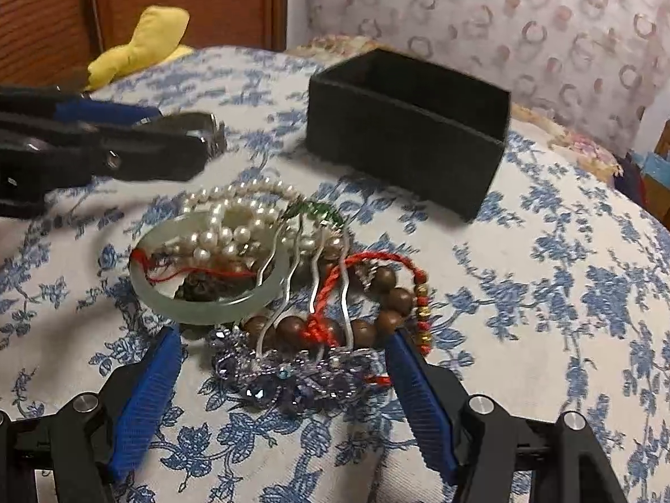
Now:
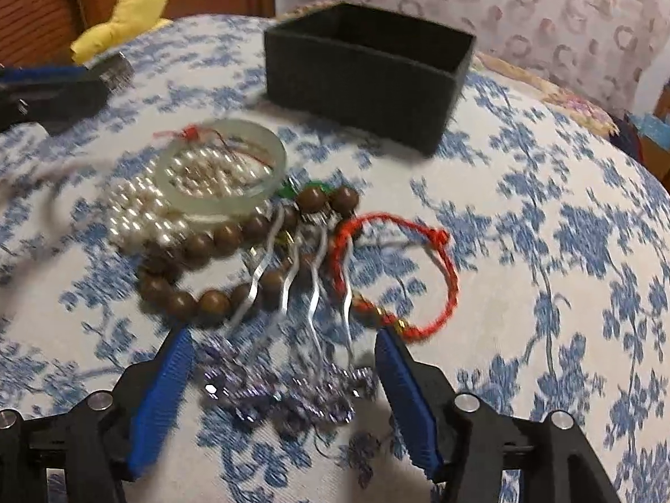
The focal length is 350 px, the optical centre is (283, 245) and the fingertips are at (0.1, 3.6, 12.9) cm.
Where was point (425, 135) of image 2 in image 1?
[468, 200]
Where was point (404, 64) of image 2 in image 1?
[454, 127]
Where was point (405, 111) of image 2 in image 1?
[451, 174]
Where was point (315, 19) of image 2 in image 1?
[351, 65]
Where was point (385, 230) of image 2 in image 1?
[434, 300]
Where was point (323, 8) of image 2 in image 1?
[359, 53]
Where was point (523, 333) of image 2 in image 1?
[557, 398]
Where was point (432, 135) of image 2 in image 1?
[475, 201]
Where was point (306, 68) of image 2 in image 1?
[350, 121]
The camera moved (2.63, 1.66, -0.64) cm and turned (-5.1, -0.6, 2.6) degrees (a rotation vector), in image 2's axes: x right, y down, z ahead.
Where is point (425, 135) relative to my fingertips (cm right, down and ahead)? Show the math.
In image 1: (468, 200)
Lens distortion: too large to triangulate
Estimated depth ≈ 19.1 cm
Right of the camera ≈ 8.5 cm
Down from the camera ≈ -6.6 cm
From the fingertips = (right, down, depth) - fingertips = (8.5, -6.6, 19.1) - (0.1, 3.6, 12.9) = (8.4, -10.2, 6.2) cm
Between the fingers? no
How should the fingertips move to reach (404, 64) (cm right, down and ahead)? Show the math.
In image 1: (454, 127)
Lens distortion: too large to triangulate
Estimated depth ≈ 16.6 cm
Right of the camera ≈ 6.7 cm
Down from the camera ≈ -10.0 cm
From the fingertips = (right, down, depth) - fingertips = (6.7, -10.0, 16.6) - (0.1, 3.6, 12.9) = (6.6, -13.6, 3.7) cm
Between the fingers? no
